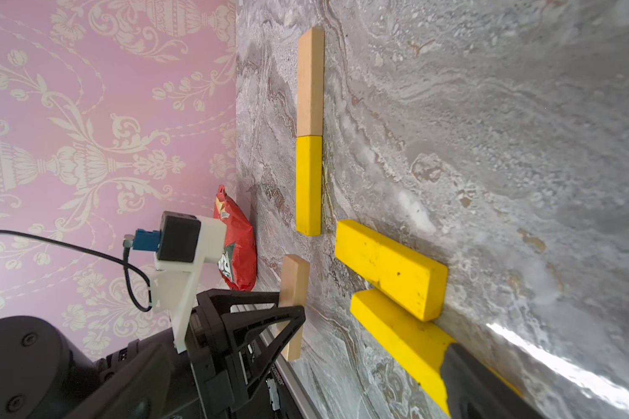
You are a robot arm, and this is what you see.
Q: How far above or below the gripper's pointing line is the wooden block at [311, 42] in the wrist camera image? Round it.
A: Jog 0.09 metres up.
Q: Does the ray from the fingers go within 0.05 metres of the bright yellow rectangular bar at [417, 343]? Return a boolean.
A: false
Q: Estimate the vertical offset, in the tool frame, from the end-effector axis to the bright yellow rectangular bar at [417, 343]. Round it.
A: It's 0.04 metres down in the gripper's frame.
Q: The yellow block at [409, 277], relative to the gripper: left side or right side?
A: I'd say right.
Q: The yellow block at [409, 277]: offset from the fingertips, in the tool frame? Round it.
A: Shift 0.06 metres right, 0.02 metres down and 0.07 metres forward.
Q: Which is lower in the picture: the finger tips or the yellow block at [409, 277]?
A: The finger tips are lower in the picture.
